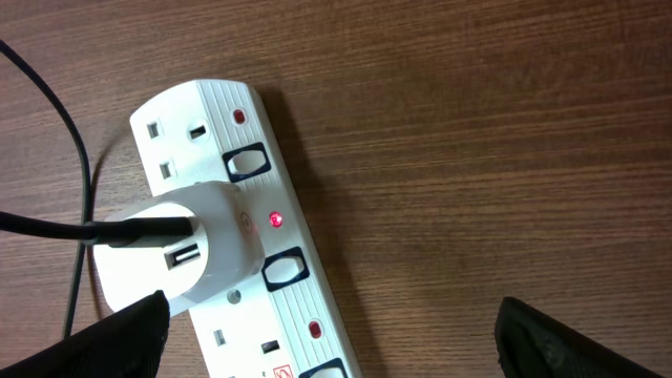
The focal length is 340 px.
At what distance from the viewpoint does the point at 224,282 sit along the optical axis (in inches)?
5.29

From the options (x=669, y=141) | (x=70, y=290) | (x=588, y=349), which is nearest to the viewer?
(x=588, y=349)

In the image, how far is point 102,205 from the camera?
20.8 cm

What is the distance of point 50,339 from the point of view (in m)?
0.21

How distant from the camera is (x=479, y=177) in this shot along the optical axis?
0.16 metres

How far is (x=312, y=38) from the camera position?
184mm

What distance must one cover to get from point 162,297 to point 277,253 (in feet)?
0.24

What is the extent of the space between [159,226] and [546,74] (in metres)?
0.18

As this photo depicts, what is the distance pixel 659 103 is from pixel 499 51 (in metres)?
0.07

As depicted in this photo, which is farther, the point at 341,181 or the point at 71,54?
the point at 71,54

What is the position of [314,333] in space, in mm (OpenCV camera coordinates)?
(-8, 67, 156)

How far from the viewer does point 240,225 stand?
13.6 cm

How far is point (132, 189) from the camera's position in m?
0.20

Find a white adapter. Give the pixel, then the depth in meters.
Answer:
[180,257], 0.129 meters

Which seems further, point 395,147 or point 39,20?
point 39,20

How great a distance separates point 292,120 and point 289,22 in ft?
0.18

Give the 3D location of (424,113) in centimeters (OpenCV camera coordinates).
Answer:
(4.6, -3.7, 17.0)

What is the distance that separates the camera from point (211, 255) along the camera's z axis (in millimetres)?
127
